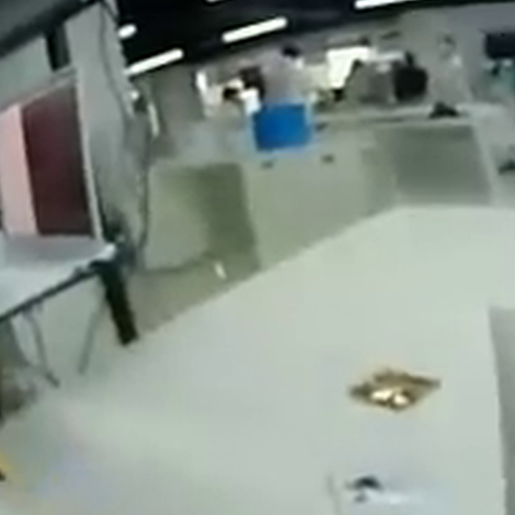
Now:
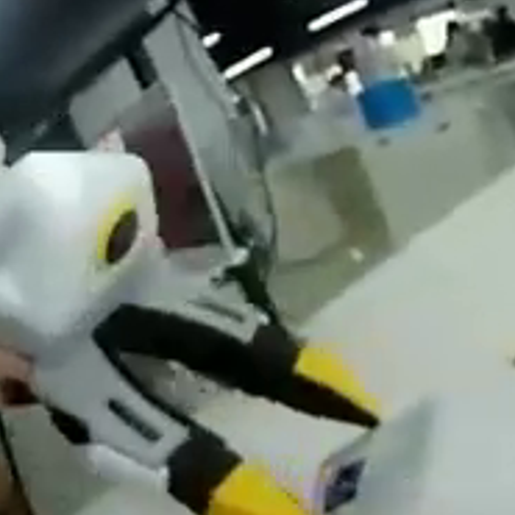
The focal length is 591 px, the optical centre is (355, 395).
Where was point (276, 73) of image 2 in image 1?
[180, 77]
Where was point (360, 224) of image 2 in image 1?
[229, 240]
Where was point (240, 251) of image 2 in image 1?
[109, 247]
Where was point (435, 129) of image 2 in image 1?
[320, 160]
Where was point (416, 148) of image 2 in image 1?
[297, 176]
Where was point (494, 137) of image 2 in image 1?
[375, 177]
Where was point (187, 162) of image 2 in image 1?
[78, 150]
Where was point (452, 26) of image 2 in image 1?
[357, 63]
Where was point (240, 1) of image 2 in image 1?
[165, 0]
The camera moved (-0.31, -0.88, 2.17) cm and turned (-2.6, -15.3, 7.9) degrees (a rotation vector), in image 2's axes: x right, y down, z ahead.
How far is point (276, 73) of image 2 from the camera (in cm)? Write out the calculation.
In image 1: (180, 77)
Lens distortion: too large to triangulate
Depth: about 483.7 cm
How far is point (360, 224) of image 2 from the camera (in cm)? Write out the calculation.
In image 1: (229, 240)
Lens distortion: too large to triangulate
Depth: about 364.9 cm
